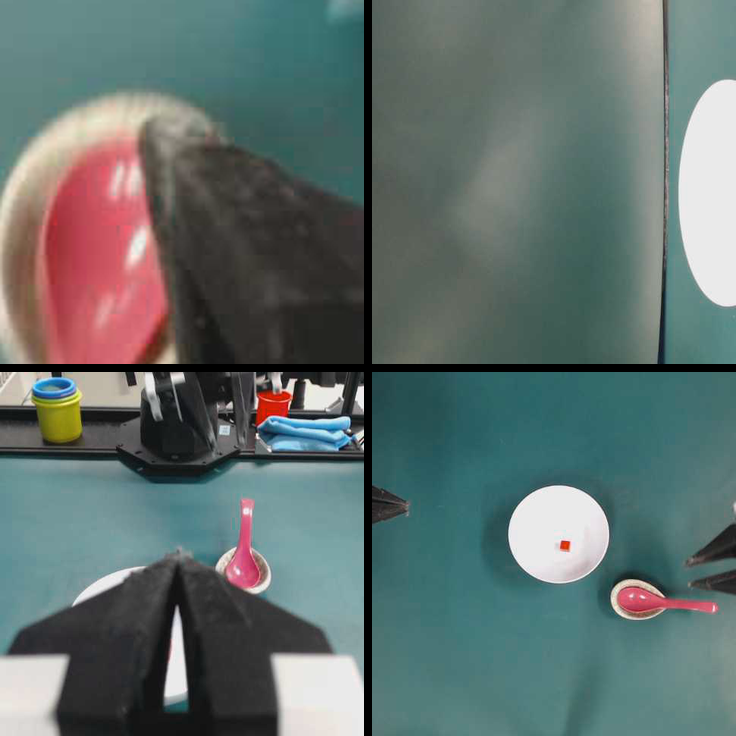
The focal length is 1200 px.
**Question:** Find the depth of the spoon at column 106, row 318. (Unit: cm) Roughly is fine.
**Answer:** 28 cm

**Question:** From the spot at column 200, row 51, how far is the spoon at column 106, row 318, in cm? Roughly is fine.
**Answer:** 11 cm

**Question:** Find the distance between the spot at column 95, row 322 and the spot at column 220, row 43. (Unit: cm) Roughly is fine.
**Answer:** 12 cm

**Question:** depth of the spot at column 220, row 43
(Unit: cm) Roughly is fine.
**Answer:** 37 cm

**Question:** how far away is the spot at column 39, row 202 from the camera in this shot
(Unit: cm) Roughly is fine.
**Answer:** 31 cm

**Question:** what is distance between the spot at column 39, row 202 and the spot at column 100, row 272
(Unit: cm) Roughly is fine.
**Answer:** 3 cm

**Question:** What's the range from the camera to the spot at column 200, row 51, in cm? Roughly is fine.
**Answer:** 36 cm

